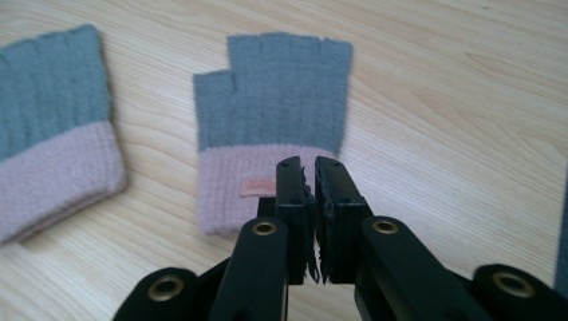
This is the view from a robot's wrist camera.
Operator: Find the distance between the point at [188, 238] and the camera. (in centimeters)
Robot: about 17.3 centimeters
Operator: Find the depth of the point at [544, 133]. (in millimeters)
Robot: about 198 millimeters
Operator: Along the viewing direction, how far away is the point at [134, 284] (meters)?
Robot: about 0.163 meters
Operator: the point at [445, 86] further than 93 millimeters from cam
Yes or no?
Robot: yes
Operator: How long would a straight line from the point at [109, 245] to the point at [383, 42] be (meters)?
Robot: about 0.240 meters
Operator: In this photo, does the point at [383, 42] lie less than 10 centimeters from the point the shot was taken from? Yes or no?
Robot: no
